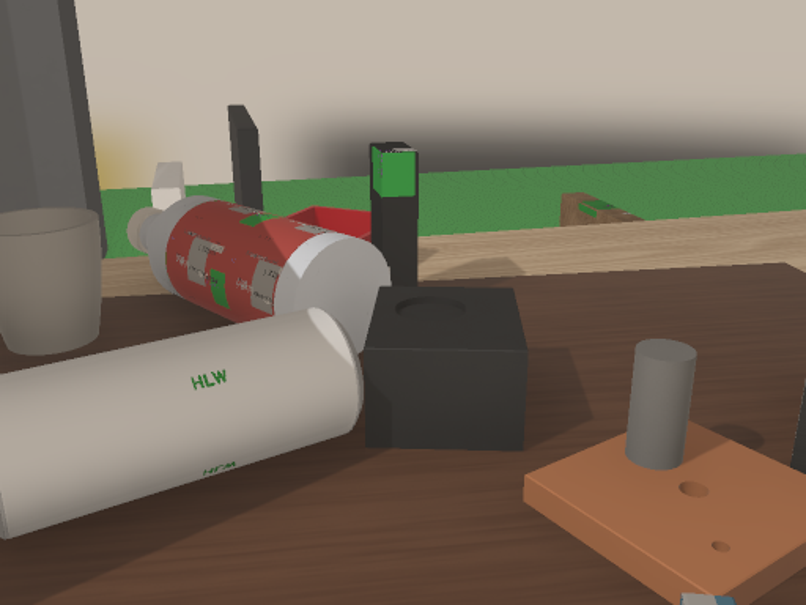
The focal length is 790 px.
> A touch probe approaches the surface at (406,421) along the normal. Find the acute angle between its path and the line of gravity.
90 degrees
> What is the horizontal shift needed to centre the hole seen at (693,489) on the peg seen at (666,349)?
23 mm
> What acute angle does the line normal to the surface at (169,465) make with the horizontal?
14 degrees
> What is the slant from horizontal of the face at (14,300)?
83 degrees
